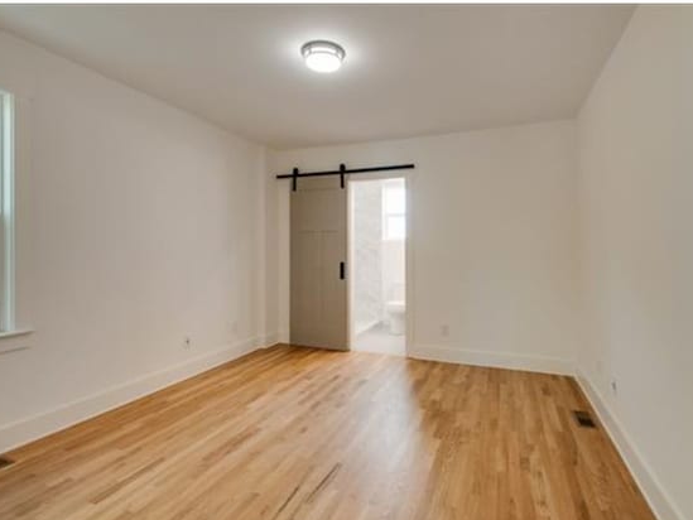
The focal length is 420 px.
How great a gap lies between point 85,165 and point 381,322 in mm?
4793

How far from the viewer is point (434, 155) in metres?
4.58

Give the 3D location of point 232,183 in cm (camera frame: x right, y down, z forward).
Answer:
(-125, -84, 462)

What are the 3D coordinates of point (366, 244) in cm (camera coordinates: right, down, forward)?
(33, -25, 676)

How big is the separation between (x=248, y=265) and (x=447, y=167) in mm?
2517

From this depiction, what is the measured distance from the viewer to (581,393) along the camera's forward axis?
11.6 feet

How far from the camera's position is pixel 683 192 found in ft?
5.49

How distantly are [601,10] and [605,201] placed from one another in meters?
1.25

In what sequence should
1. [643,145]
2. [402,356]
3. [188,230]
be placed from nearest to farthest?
[643,145] → [188,230] → [402,356]

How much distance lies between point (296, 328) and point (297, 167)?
204cm

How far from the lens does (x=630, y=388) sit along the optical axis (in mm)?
2408

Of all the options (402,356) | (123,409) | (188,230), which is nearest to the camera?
(123,409)

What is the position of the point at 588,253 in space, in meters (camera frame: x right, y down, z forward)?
(2.09, -0.06, 3.59)

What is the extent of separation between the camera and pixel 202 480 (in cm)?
223

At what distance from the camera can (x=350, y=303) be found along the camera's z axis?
16.6ft

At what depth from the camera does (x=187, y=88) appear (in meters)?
3.31

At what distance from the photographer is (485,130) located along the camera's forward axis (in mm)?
4352

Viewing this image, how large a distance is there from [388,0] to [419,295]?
3107 millimetres

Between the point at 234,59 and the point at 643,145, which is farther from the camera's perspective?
the point at 234,59

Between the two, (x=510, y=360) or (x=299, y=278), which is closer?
(x=510, y=360)

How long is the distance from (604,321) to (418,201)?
221cm

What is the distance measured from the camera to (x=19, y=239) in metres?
2.58

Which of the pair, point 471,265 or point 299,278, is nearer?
point 471,265
